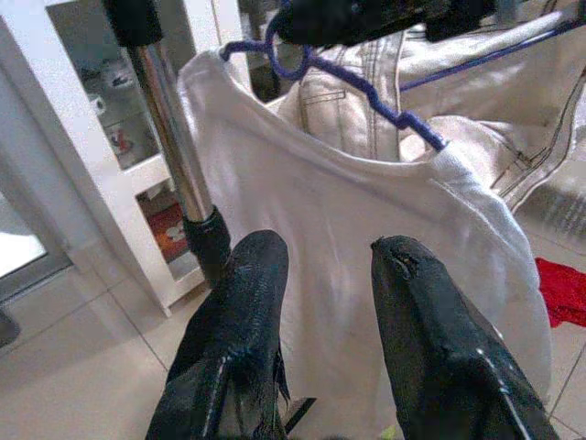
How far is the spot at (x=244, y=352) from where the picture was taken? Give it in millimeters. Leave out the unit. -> 60
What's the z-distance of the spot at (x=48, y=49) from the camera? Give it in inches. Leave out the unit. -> 23.6
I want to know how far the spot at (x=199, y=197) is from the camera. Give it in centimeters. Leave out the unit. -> 24.4
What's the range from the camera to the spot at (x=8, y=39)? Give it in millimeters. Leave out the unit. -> 583
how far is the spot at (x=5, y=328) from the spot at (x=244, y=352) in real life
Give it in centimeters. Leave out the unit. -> 123.7
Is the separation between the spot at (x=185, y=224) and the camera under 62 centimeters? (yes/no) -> yes
